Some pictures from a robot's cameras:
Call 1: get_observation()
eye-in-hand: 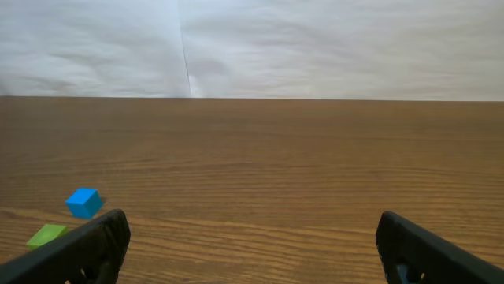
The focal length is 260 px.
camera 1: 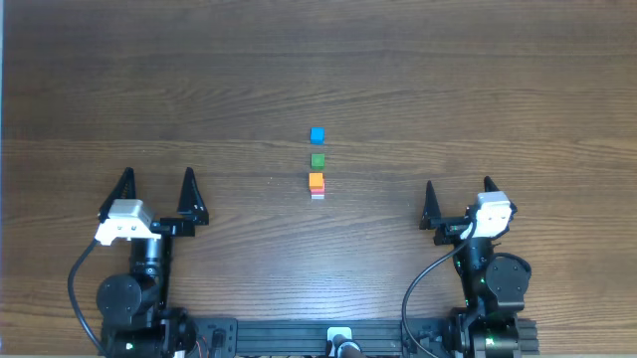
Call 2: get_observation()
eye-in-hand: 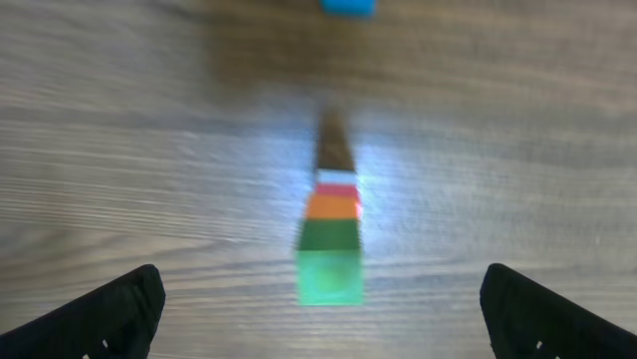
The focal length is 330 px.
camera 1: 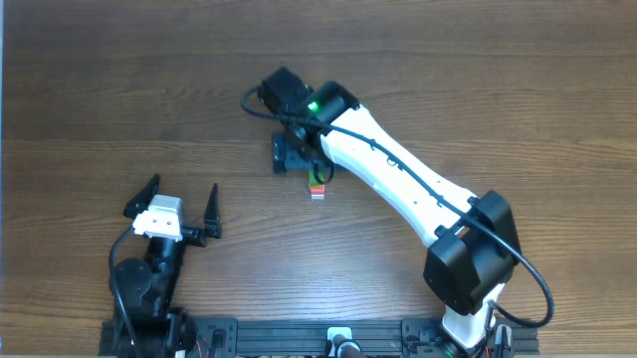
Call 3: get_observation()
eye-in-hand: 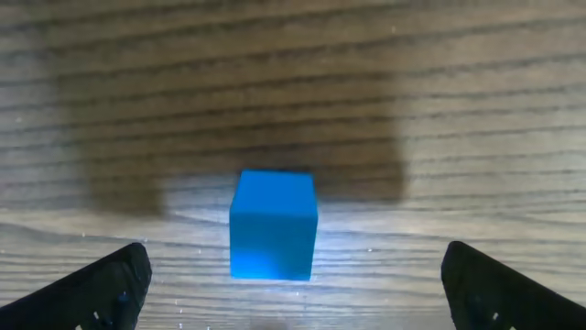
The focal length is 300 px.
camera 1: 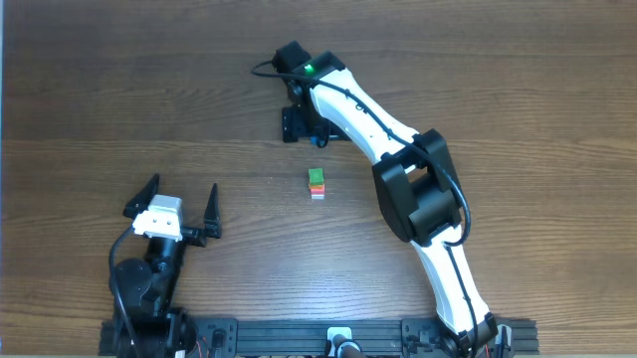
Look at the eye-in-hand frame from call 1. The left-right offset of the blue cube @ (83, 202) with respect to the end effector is 21 cm to the left.
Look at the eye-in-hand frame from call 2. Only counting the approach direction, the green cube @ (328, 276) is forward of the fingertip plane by 2 cm.
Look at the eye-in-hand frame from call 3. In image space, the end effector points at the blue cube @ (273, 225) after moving up.
